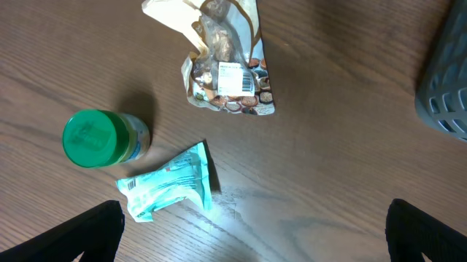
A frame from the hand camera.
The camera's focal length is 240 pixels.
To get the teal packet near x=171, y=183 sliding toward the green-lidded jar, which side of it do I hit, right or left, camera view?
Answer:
right
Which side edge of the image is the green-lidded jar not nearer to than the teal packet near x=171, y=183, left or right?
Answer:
right
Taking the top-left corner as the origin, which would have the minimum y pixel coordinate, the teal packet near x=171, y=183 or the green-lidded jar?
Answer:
the green-lidded jar
